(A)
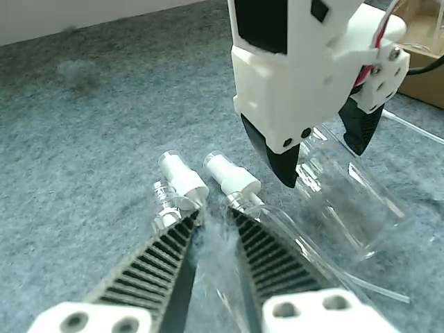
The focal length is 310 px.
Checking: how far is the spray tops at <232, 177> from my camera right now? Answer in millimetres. approximately 213 mm
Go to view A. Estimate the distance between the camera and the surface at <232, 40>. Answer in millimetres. approximately 352 mm
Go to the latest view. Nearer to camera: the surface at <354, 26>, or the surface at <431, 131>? the surface at <354, 26>
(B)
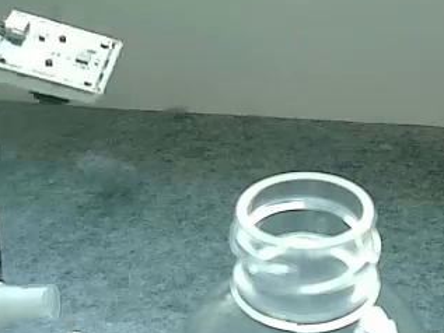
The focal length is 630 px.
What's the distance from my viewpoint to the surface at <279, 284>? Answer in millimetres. approximately 100 mm
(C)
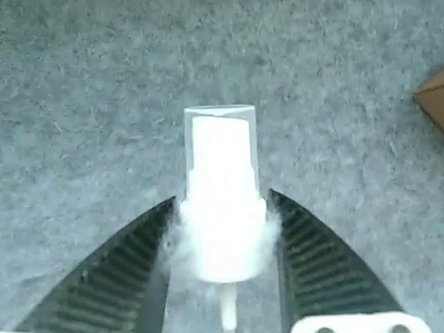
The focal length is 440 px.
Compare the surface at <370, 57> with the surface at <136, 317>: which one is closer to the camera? the surface at <136, 317>
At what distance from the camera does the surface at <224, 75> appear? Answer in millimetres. approximately 246 mm
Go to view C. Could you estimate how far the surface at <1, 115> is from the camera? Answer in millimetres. approximately 240 mm
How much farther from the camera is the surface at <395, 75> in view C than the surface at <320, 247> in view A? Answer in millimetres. 53 mm
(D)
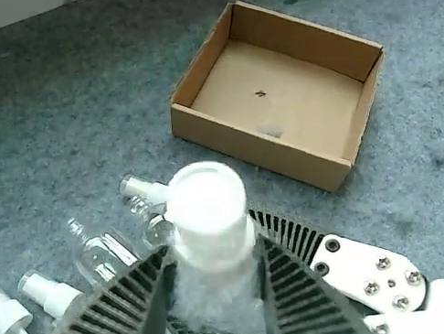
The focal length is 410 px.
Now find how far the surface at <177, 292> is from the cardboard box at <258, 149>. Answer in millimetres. approximately 227 mm
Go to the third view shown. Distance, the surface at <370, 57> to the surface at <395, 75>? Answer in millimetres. approximately 18 mm
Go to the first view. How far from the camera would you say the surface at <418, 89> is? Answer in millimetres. approximately 262 mm
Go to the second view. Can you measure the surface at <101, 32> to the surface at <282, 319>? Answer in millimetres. approximately 461 mm
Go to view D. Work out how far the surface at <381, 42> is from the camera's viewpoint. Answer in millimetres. approximately 460 mm
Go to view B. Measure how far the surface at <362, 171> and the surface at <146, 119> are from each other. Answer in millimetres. approximately 196 mm
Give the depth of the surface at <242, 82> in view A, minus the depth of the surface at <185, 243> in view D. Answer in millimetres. 29 mm
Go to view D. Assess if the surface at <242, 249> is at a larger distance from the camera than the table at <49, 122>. no
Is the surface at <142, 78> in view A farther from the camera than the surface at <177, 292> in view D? yes
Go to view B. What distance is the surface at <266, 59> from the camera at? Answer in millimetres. approximately 484 mm
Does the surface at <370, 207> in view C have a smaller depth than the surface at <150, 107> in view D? yes
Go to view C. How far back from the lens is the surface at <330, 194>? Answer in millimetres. approximately 250 mm
